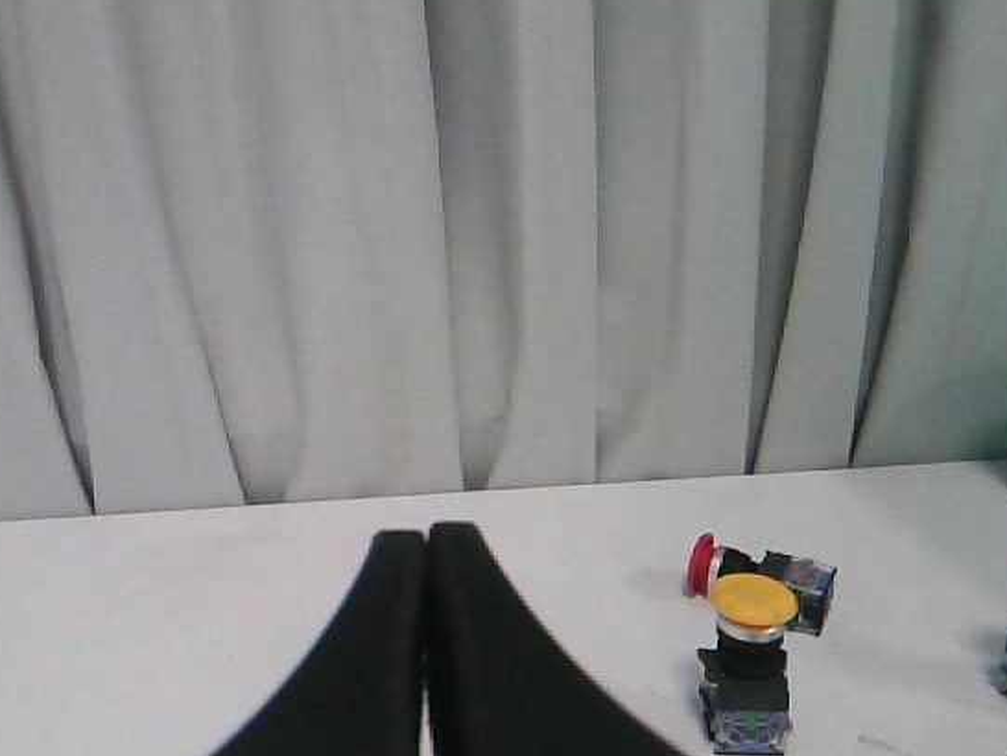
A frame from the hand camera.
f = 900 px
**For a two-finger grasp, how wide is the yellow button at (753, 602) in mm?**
37 millimetres

